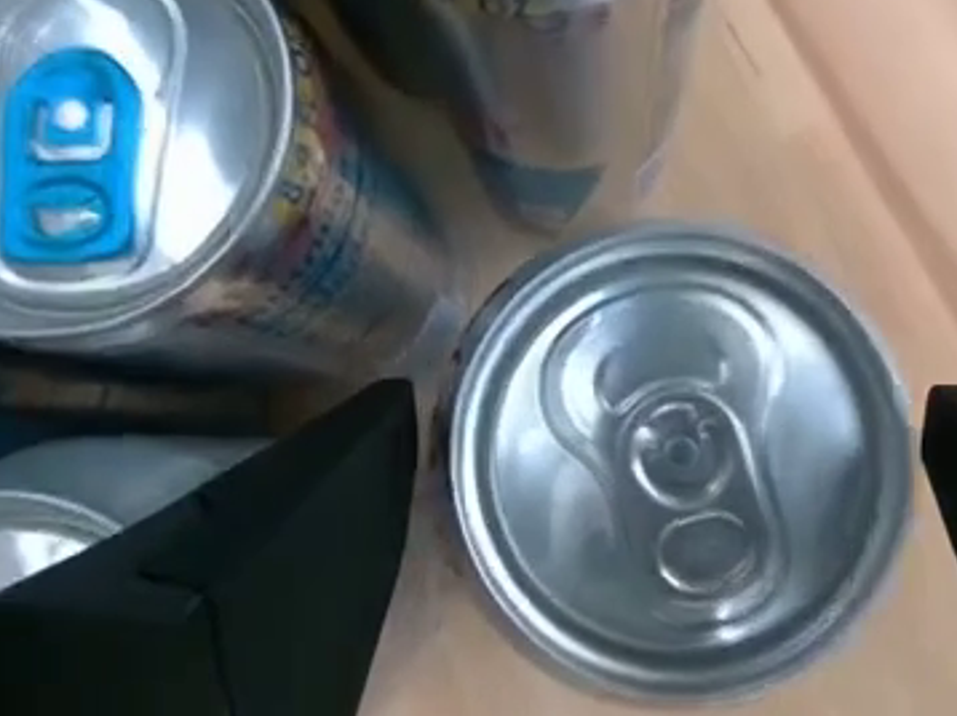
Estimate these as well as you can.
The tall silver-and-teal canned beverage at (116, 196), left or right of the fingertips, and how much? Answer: I'd say 6.5 cm to the left.
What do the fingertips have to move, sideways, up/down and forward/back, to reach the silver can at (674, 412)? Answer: Go 0.3 cm to the left, 0.3 cm up and 0.6 cm back.
